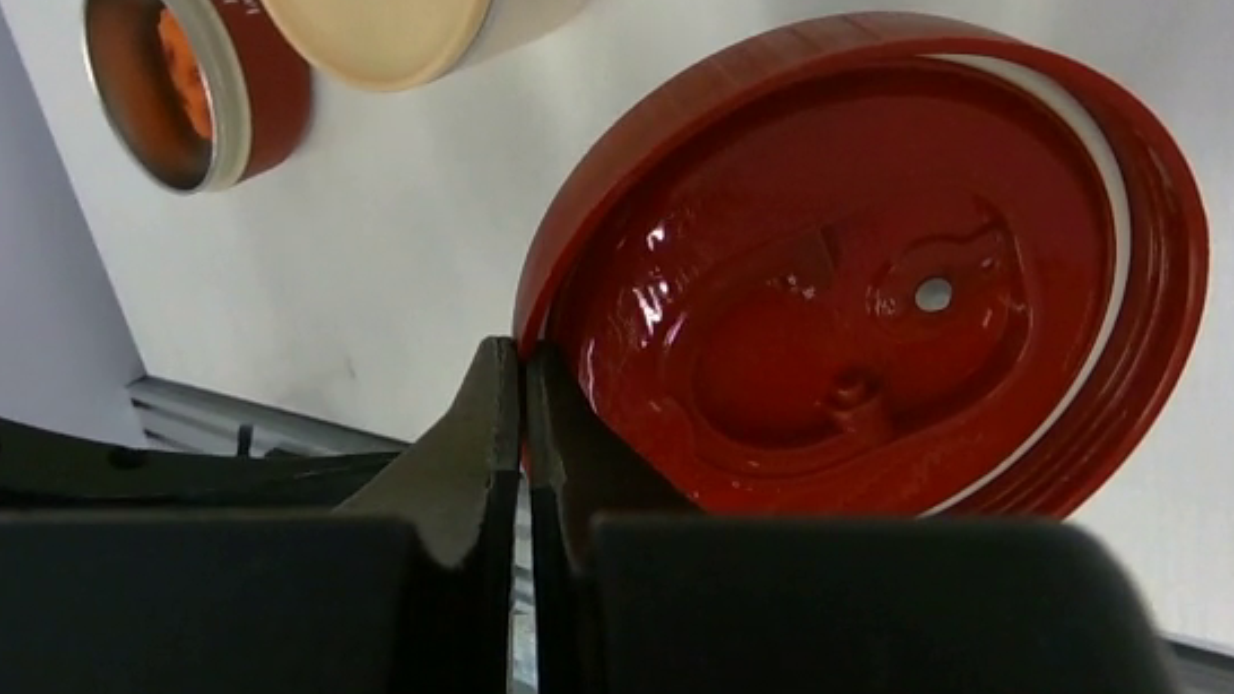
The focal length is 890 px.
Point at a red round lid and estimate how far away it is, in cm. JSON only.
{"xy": [875, 267], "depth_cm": 14.8}
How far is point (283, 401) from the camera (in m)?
0.569
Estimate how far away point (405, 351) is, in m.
0.459
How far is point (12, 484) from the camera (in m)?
0.206
